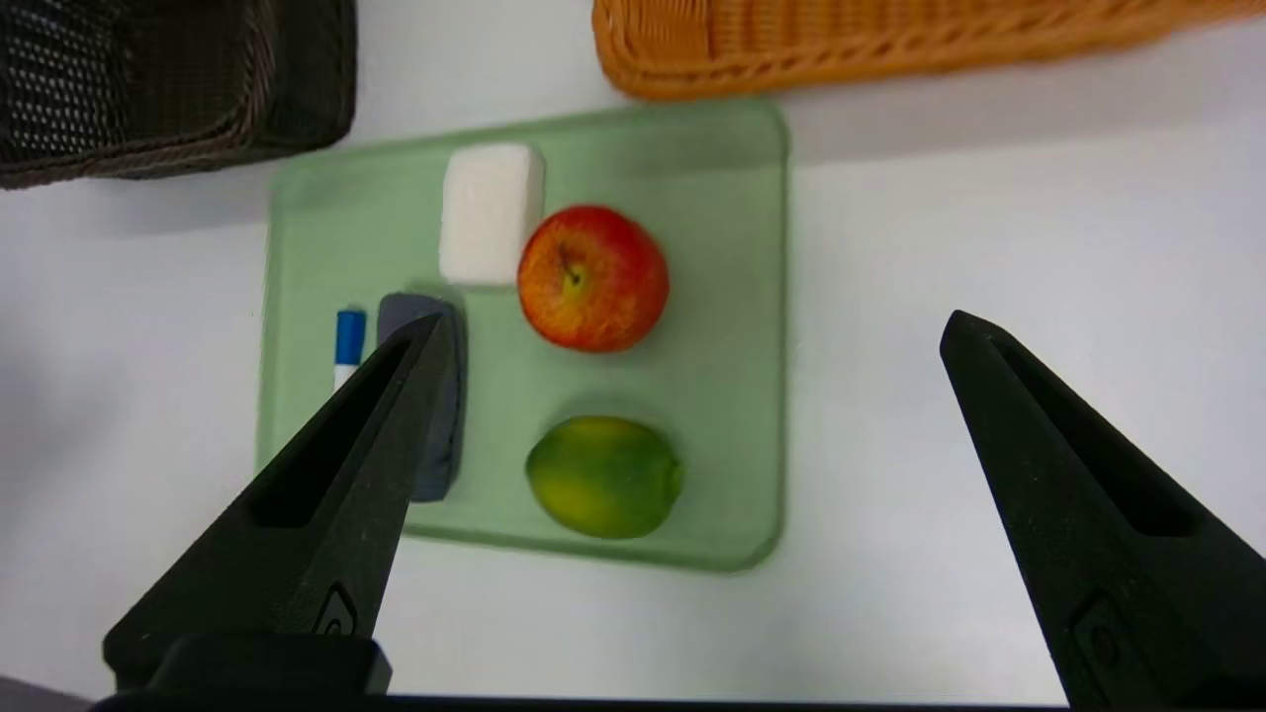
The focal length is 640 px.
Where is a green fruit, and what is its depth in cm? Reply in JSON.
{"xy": [604, 468], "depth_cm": 31.8}
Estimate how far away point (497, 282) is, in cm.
39.2
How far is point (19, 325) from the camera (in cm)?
59.4
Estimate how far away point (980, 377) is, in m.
0.104
